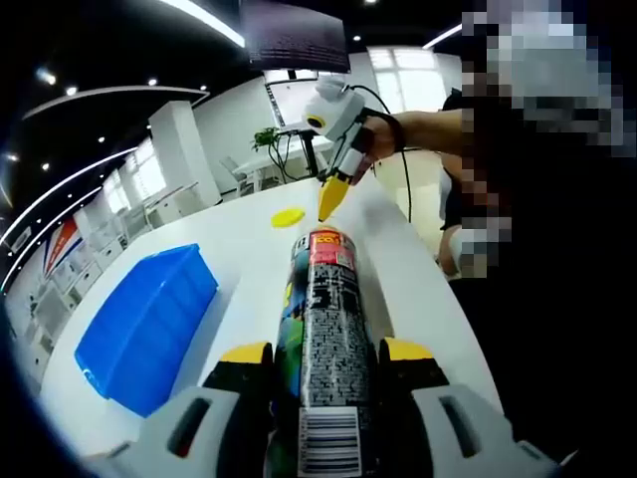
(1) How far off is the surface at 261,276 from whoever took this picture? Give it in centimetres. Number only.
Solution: 27.9
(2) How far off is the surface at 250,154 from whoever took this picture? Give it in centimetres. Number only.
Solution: 425.1
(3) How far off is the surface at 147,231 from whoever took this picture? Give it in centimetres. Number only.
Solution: 197.8
